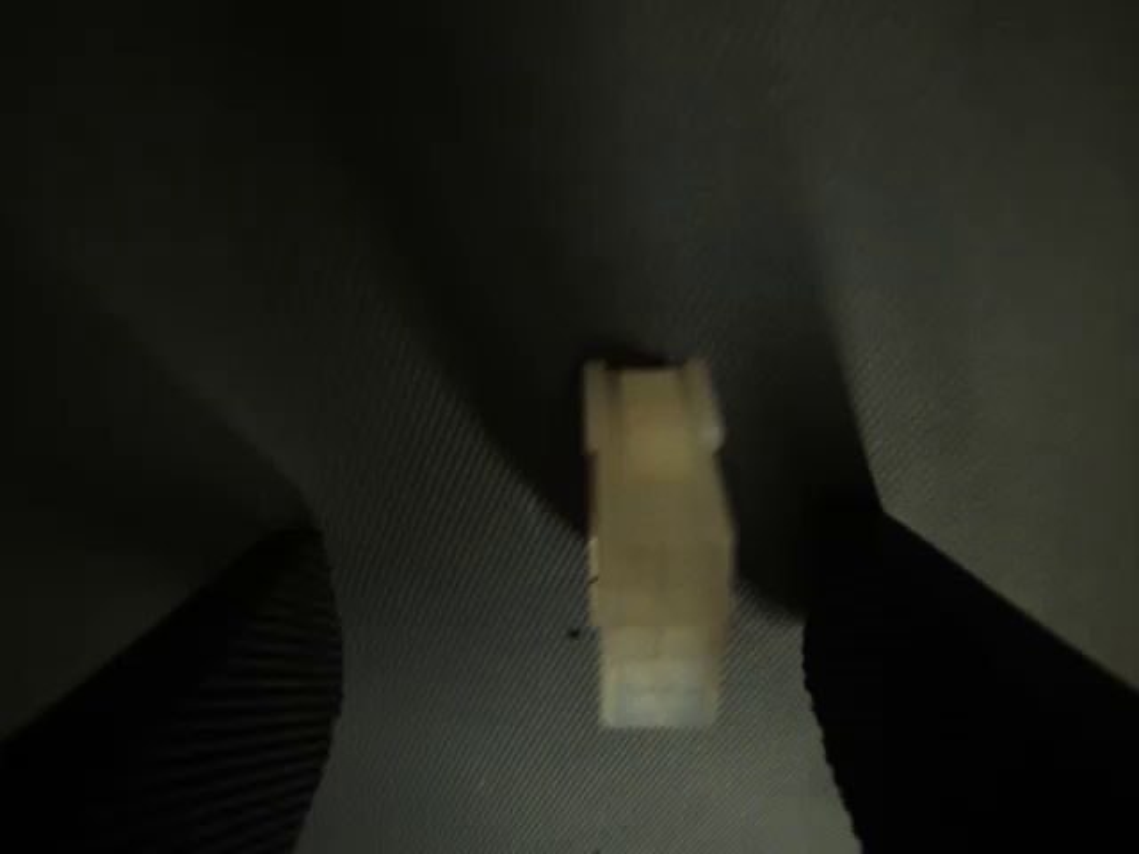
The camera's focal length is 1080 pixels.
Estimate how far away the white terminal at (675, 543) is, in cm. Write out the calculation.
True size ≈ 1.3 cm
Edge pixels: (590, 546), (734, 541)
Size in the image = √((734 - 590)² + (546 - 541)²) = 144 px
Distance = focal length · true size / size in the image = 1080 · 1.3 / 144 = 9.8 cm
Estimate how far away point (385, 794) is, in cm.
14.1
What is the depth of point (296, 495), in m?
0.12
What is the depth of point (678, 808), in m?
0.14
